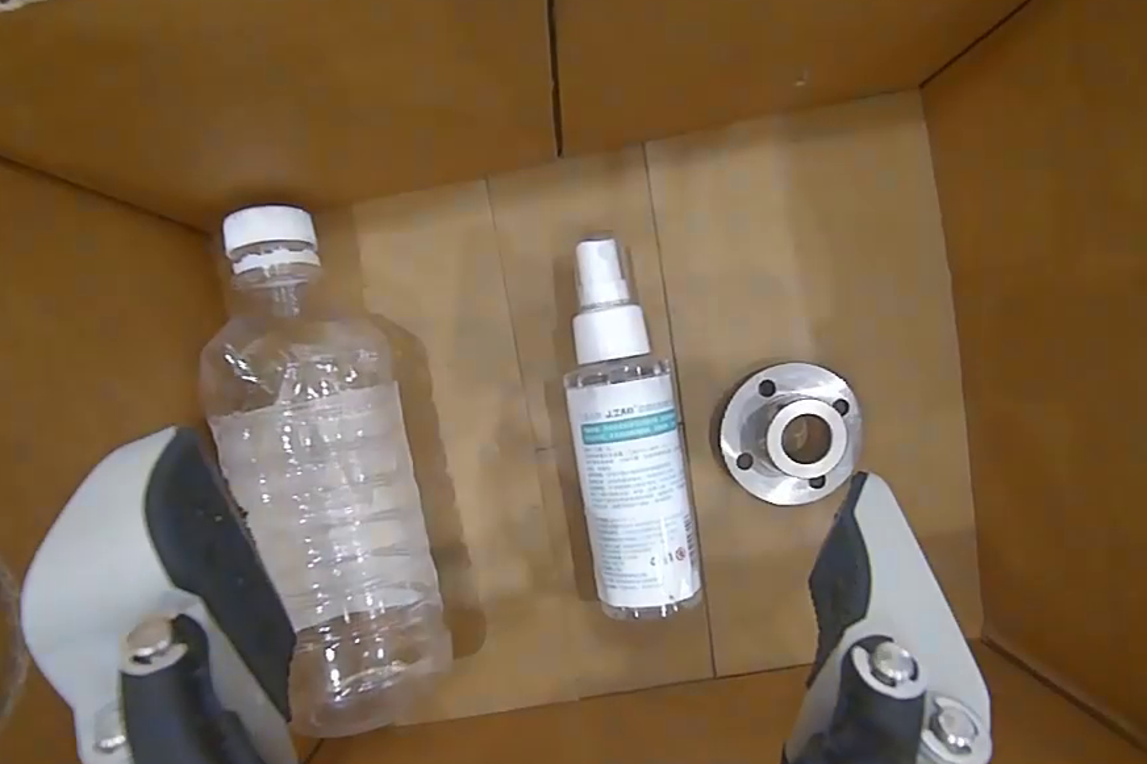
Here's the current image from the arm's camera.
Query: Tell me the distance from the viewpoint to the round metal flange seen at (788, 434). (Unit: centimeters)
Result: 24.6
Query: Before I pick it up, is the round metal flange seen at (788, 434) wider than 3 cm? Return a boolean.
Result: true
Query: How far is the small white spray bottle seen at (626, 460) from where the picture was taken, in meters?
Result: 0.222
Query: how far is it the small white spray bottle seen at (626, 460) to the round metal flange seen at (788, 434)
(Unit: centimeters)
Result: 7.2
